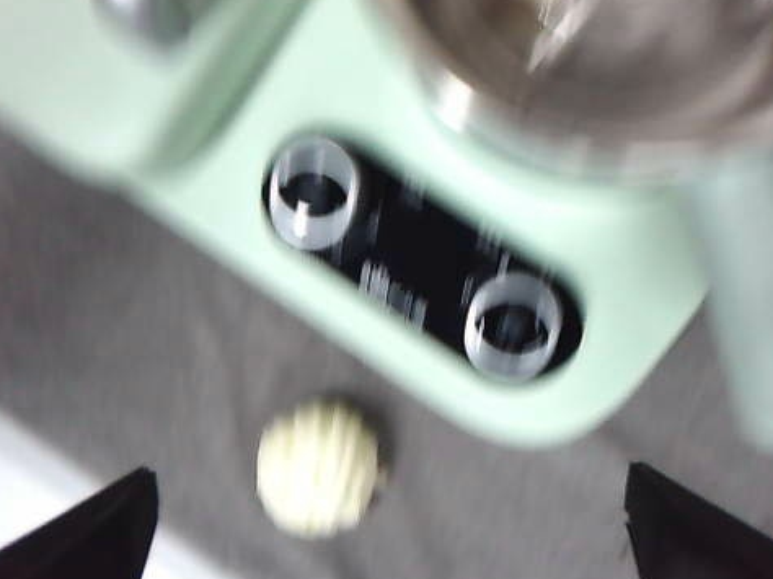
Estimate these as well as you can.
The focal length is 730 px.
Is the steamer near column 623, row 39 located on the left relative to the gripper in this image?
No.
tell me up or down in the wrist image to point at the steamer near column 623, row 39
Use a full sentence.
It has to go up to point at the steamer near column 623, row 39.
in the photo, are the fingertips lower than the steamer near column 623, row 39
Yes.
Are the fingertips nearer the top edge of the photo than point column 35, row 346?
No.
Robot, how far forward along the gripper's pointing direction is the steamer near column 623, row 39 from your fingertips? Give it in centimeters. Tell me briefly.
That'd be 12.9 centimeters.
